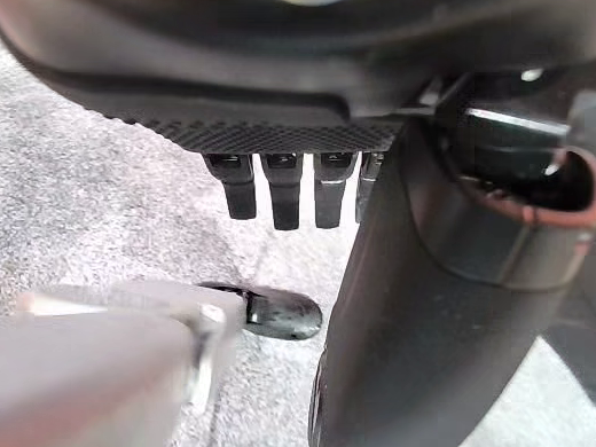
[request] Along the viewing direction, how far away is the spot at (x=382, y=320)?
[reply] Around 5.9 cm.
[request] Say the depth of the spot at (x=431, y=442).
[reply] Around 7.1 cm.
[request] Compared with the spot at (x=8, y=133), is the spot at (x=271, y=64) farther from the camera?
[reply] No.
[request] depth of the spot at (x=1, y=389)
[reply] Around 9.6 cm.
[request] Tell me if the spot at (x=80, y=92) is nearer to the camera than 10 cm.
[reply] Yes.
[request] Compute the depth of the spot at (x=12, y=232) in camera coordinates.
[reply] Around 50.9 cm.
